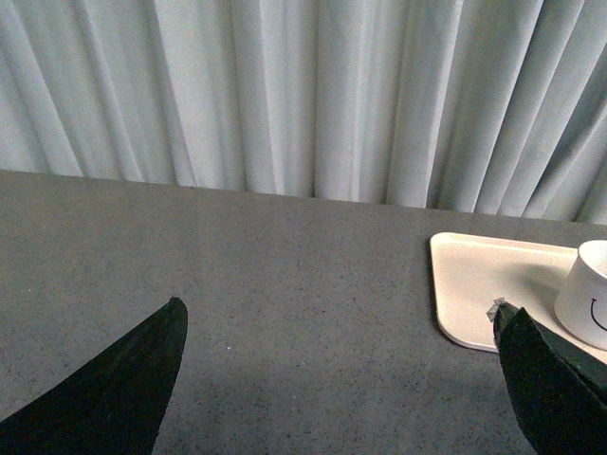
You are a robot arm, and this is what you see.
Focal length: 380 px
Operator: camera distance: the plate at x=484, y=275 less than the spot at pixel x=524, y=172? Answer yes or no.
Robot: yes
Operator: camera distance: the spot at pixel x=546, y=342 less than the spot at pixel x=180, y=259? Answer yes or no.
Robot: yes
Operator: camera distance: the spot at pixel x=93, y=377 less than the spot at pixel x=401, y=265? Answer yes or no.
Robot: yes
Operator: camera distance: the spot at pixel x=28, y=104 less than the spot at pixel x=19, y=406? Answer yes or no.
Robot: no
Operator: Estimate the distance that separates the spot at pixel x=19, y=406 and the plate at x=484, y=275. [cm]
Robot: about 53.6 centimetres
